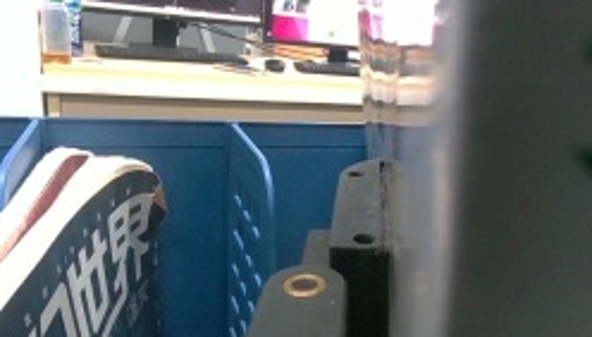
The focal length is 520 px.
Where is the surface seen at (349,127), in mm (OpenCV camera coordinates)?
(31, -22, 287)

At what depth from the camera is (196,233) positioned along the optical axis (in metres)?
0.276

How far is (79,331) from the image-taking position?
17.2 cm

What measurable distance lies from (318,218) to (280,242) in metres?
0.025

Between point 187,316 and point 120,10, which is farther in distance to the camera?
point 120,10

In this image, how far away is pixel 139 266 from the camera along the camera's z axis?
0.801 feet

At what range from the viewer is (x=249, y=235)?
0.227m

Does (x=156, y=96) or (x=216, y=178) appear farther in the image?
(x=156, y=96)

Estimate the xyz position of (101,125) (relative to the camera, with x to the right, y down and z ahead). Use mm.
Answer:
(-86, -19, 248)

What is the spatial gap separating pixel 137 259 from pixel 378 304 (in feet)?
0.566

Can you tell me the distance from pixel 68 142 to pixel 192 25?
1.839 m

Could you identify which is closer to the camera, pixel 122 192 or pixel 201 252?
pixel 122 192

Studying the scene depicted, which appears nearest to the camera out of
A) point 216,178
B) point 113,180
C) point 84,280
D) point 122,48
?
point 84,280

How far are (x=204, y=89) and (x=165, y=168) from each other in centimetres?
117.4

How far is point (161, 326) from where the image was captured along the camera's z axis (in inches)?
11.01

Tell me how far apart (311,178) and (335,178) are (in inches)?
0.56

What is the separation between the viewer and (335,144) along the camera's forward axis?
286mm

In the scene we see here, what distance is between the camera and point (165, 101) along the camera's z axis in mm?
1405

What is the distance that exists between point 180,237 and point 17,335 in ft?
0.480

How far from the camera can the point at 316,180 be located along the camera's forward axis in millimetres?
288

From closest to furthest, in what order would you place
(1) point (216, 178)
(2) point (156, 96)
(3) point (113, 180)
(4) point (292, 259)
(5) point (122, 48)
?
(3) point (113, 180), (1) point (216, 178), (4) point (292, 259), (2) point (156, 96), (5) point (122, 48)

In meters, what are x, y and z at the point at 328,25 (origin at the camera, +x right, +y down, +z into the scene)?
(0.121, -0.511, 1.858)

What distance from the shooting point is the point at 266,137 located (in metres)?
0.274
